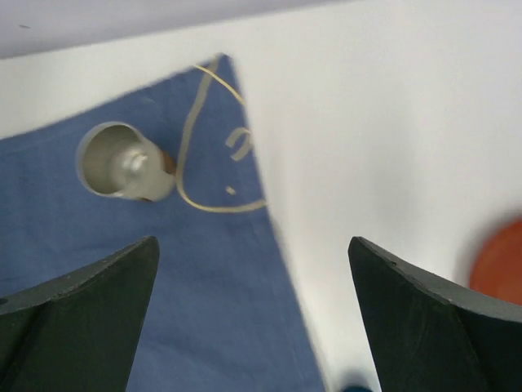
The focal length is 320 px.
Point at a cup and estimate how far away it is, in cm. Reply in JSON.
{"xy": [121, 163], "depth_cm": 36.7}
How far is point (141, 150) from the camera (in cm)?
37.6
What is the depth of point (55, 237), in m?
0.41
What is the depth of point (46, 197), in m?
0.42
